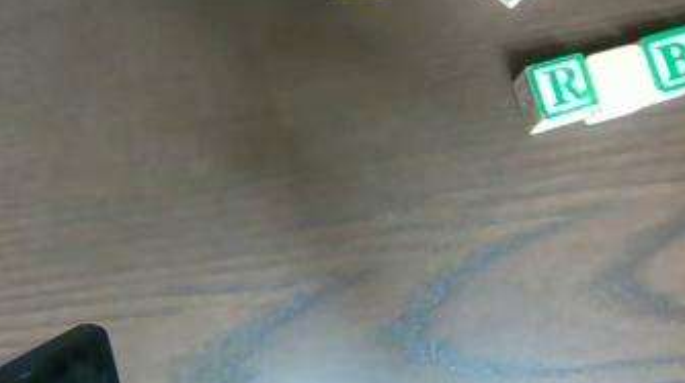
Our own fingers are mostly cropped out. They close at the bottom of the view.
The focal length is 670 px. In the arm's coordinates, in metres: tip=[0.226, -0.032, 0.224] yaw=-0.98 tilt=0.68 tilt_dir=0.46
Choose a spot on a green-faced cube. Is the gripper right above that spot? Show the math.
Green-faced cube: pixel (554, 84)
Going straight down, the gripper lands at: (377, 305)
Gap right in the picture ≈ 0.081 m
Gap up in the picture ≈ 0.103 m
Picture right, in the arm's axes = (cos(yaw), sin(yaw)) = (cos(-0.98), sin(-0.98)) = (0.557, -0.830)
Picture up, in the arm's axes = (-sin(yaw), cos(yaw)) = (0.830, 0.557)
Move = gap right * picture right + gap up * picture up = 0.081 * (0.557, -0.830) + 0.103 * (0.830, 0.557) = (0.131, -0.010) m
Goal = tip + move = (0.226, -0.032) + (0.131, -0.010) = (0.357, -0.042) m
Distance to move = sqrt(0.131^2 + (-0.010)^2) = 0.131 m
Lined up (within 0.02 m)? 0.131 >= 0.02, so no
